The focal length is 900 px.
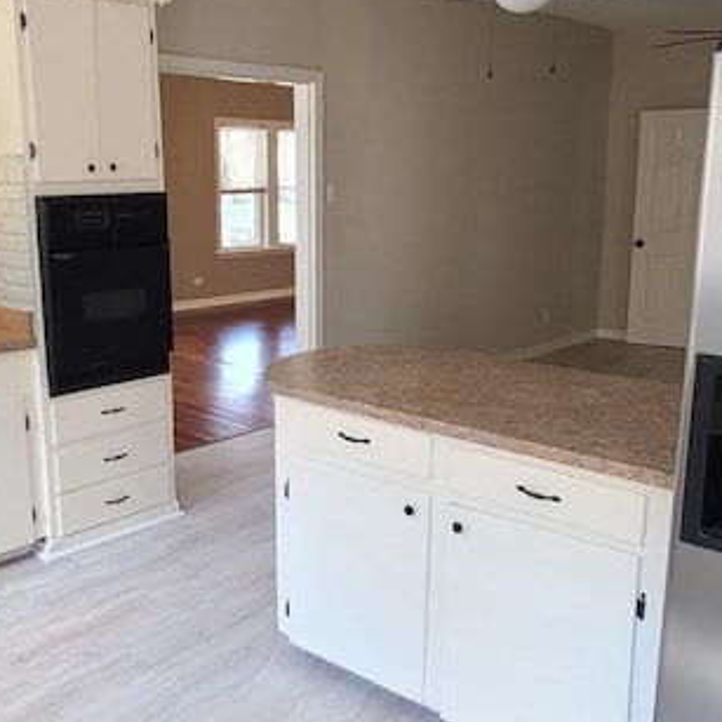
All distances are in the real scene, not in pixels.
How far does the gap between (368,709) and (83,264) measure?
6.33ft

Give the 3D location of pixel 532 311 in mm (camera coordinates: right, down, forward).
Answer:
(1395, -410, 7460)

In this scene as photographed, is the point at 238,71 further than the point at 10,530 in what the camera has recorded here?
Yes

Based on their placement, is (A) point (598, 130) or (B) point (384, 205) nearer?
(B) point (384, 205)

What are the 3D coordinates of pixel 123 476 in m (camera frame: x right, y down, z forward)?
(-1.01, 0.49, 3.74)

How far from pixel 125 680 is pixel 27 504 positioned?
3.35ft

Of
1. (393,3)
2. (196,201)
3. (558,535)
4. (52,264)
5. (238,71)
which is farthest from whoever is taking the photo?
(196,201)

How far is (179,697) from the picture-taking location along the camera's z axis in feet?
8.75

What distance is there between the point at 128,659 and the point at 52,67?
2.14 metres

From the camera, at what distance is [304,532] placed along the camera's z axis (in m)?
2.68

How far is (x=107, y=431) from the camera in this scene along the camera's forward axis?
3648 millimetres

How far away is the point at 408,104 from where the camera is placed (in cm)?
582

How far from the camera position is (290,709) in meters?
2.62

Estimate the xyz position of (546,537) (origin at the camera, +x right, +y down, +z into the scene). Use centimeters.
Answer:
(43, 41, 214)

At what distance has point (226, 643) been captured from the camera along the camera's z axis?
2.96 meters

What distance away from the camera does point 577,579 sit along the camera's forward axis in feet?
6.91

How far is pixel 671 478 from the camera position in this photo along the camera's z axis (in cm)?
189

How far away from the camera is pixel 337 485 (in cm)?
255

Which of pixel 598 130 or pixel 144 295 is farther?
pixel 598 130

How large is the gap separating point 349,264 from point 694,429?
13.2 ft

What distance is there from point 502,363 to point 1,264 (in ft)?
6.65

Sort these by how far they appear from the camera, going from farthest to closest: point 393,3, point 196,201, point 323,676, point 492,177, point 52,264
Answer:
1. point 196,201
2. point 492,177
3. point 393,3
4. point 52,264
5. point 323,676

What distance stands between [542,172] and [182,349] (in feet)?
11.0
